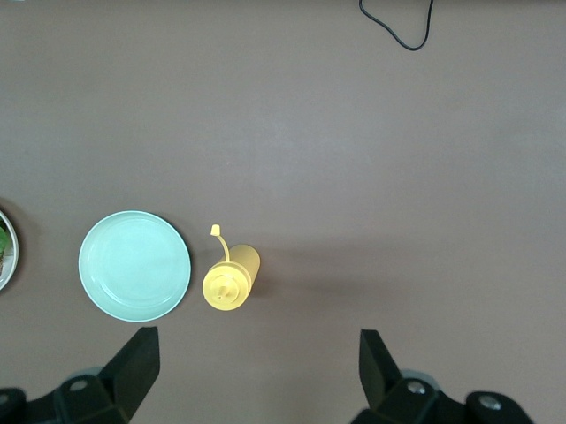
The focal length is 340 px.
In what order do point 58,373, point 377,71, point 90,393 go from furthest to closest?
point 58,373
point 377,71
point 90,393

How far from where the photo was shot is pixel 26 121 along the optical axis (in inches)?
23.68

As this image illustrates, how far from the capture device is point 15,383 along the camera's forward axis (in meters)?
0.64

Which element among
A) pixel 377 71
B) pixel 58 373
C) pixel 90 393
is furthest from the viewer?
pixel 58 373

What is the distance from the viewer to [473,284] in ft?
2.00

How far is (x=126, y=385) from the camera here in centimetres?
12.0

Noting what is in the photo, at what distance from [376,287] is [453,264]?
0.468 ft

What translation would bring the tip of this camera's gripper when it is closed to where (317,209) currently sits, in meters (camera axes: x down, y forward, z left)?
(-0.066, 0.439, -0.068)

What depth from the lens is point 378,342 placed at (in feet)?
0.44

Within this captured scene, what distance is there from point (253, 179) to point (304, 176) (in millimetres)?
90

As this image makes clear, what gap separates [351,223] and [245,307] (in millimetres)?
244

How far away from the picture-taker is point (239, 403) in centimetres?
63.6

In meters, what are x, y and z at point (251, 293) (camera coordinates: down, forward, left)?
(0.145, 0.618, 0.061)

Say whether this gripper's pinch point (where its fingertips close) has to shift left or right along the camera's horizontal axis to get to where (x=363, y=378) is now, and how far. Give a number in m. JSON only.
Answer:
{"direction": "right", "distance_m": 0.043}

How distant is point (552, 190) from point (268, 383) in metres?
0.61

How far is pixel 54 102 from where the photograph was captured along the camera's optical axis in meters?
0.60

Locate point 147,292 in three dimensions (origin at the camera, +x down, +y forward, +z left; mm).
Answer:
(143, 613, 248)

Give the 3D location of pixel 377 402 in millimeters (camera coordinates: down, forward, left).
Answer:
(65, 117, -32)

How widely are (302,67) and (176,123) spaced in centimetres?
23.8

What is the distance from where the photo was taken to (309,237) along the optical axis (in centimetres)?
60.7

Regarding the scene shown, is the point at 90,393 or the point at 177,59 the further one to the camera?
the point at 177,59

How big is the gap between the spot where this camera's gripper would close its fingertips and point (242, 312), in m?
0.48

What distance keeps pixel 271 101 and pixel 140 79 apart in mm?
232

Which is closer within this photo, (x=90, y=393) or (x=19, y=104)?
(x=90, y=393)

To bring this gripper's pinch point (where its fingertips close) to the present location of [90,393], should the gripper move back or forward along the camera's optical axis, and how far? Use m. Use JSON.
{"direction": "back", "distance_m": 0.061}

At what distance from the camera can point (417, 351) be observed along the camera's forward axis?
620mm
